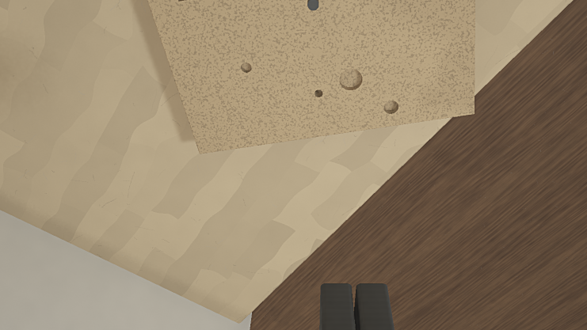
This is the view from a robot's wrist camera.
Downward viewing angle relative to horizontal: 56 deg
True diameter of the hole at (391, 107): 1 centimetre
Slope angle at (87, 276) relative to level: 90 deg
